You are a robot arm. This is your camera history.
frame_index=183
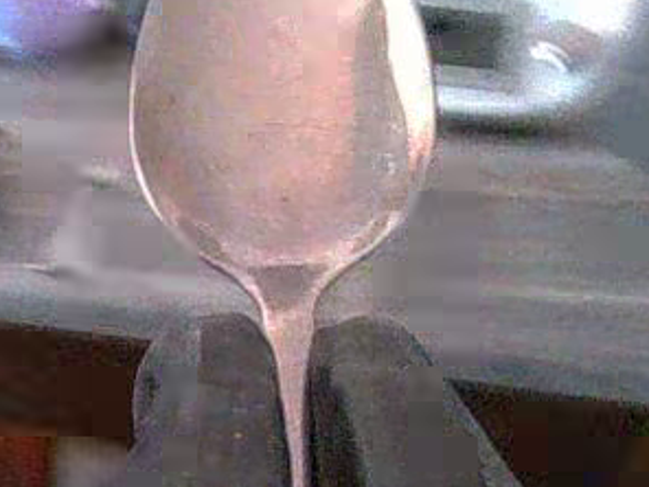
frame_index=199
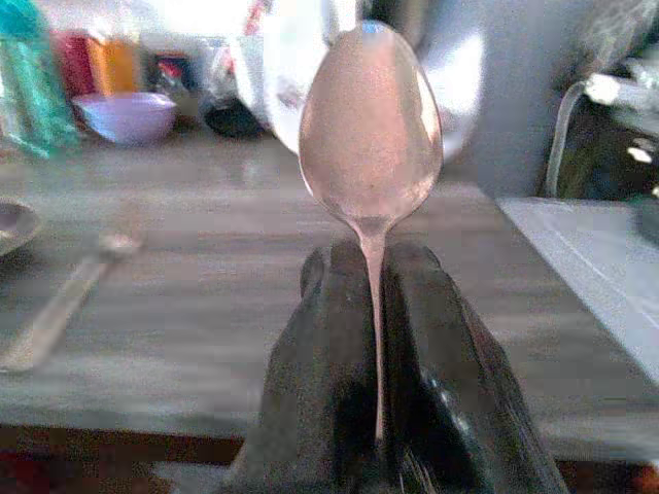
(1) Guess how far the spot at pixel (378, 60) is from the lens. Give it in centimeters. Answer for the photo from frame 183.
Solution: About 12.2 cm
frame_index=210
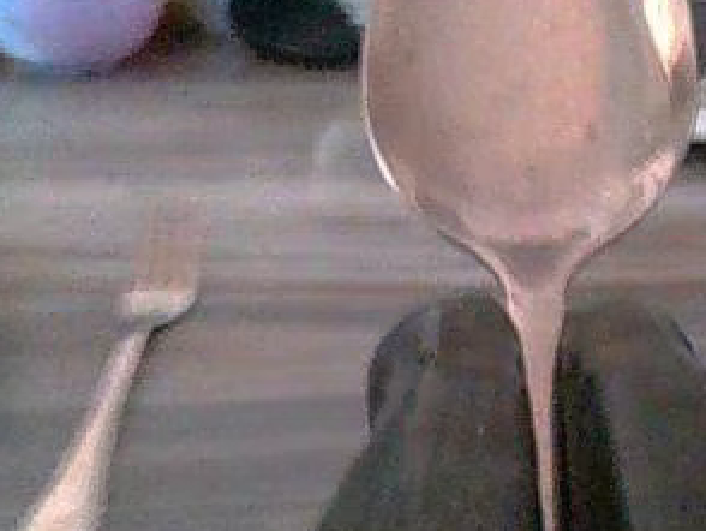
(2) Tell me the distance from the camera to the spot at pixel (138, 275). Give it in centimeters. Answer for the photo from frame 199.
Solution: About 29.6 cm
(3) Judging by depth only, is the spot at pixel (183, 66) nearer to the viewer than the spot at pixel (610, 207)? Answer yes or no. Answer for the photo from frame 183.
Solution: Yes
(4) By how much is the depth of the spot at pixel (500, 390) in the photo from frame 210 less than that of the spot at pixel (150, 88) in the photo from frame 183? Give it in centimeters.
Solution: 4.6 cm
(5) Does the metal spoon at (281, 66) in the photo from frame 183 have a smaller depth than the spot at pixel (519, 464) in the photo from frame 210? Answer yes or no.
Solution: No
